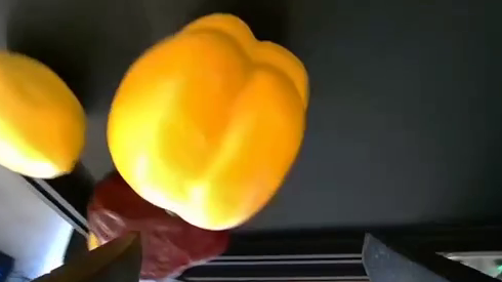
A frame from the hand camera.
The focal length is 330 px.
Estimate the yellow pepper at [206, 116]'s real width, not how big it looks in the image.
Answer: Probably around 6.7 centimetres.
